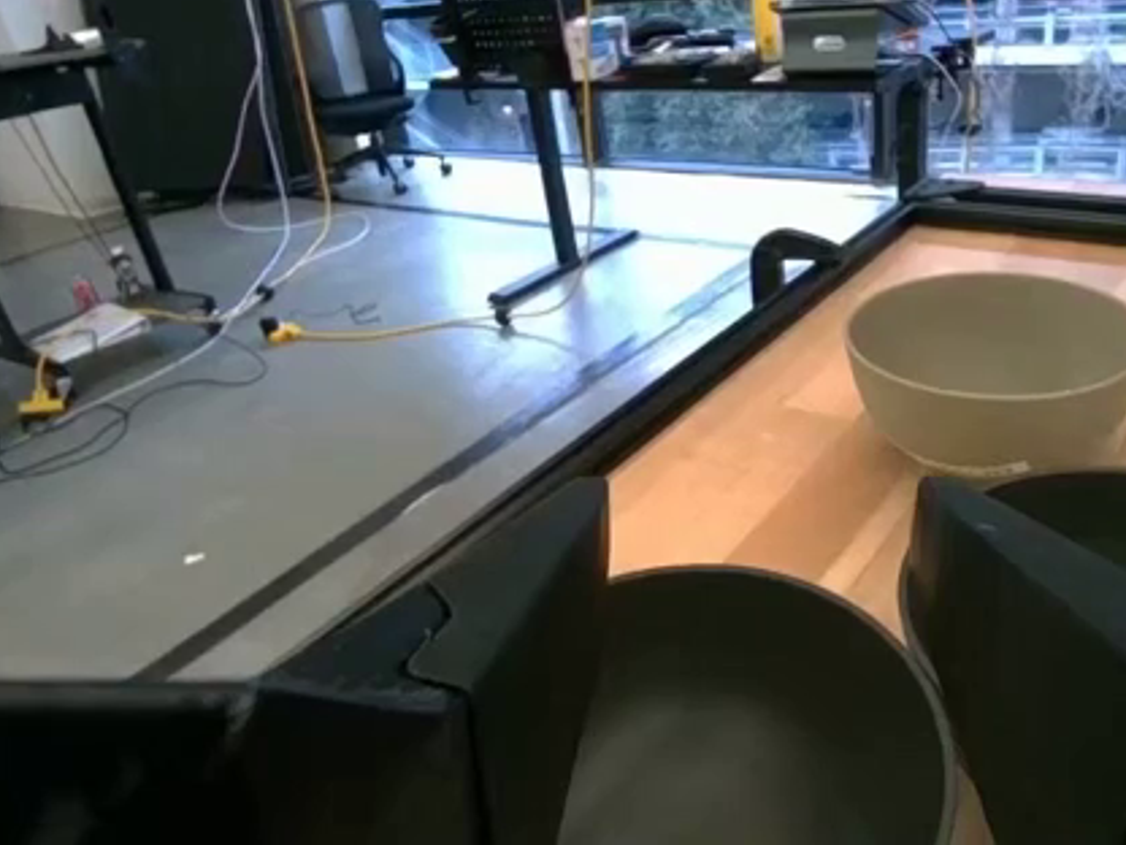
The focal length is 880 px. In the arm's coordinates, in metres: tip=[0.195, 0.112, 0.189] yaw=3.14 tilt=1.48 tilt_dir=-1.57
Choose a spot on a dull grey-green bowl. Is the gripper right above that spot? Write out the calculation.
Dull grey-green bowl: pixel (1000, 358)
Where the gripper would land: below the picture
Gap right in the picture ≈ 0.157 m
Gap up in the picture ≈ 0.370 m
Picture right, in the arm's axes = (cos(yaw), sin(yaw)) = (cos(3.14), sin(3.14)) = (-1.000, 0.002)
Picture up, in the arm's axes = (-sin(yaw), cos(yaw)) = (-0.002, -1.000)
Move = gap right * picture right + gap up * picture up = 0.157 * (-1.000, 0.002) + 0.370 * (-0.002, -1.000) = (-0.158, -0.370) m
Target = tip + move = (0.195, 0.112) + (-0.158, -0.370) = (0.037, -0.258) m
Distance to move = sqrt((-0.158)^2 + (-0.370)^2) = 0.402 m
Lined up (within 0.02 m)? 0.402 >= 0.02, so no
